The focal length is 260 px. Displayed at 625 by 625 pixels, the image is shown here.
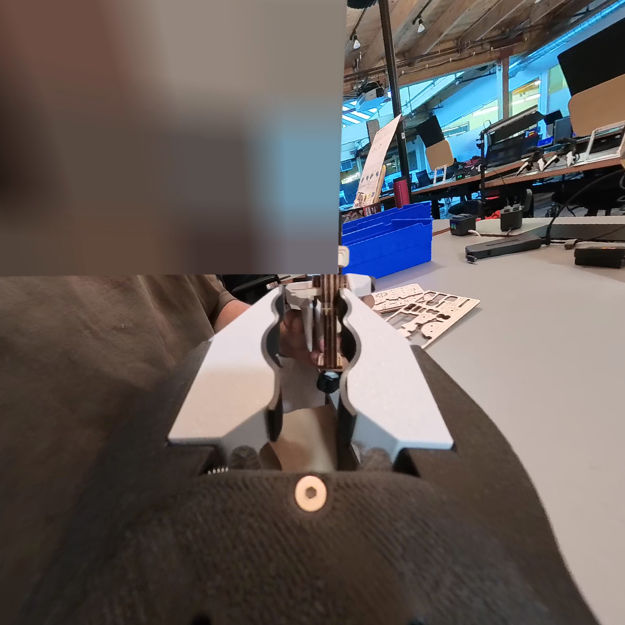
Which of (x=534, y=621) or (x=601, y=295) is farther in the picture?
(x=601, y=295)

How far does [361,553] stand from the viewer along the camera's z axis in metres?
0.04

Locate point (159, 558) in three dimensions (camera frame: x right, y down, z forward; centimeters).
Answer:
(-2.5, 3.9, 4.2)

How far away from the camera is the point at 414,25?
4.87 metres

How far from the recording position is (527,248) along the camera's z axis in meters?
0.55

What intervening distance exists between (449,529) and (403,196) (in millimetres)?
1307

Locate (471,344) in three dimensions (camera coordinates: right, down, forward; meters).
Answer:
(0.197, 0.040, 0.324)

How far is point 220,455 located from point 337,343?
0.12 meters

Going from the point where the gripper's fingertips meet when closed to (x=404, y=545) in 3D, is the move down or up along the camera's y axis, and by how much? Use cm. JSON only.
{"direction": "down", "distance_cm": 5.3}

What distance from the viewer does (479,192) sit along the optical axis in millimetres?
2276

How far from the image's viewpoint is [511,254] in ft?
1.85

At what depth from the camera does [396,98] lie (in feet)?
4.99

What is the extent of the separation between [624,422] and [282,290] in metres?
0.27

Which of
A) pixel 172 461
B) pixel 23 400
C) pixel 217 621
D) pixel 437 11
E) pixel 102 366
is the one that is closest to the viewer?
pixel 217 621

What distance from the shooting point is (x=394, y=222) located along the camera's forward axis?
80.7 cm

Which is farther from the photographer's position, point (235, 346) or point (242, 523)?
point (235, 346)

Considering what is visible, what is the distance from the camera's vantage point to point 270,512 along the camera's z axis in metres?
0.05

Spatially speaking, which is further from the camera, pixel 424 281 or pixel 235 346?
pixel 424 281

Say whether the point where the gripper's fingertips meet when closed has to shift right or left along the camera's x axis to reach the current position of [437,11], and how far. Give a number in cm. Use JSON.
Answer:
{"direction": "right", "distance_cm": 225.5}

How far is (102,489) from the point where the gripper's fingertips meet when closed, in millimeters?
119

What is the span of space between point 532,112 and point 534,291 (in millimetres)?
2149

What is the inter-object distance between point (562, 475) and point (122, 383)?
303mm

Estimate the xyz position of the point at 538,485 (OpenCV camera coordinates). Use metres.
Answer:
(0.150, 0.115, 0.174)

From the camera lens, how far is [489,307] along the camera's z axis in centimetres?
39.2

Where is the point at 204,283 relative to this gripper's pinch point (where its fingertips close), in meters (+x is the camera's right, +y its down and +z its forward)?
(-0.161, -0.030, 0.239)

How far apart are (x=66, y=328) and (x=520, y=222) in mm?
930

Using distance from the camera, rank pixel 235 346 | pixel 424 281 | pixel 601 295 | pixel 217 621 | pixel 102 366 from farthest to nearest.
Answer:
1. pixel 424 281
2. pixel 601 295
3. pixel 102 366
4. pixel 235 346
5. pixel 217 621
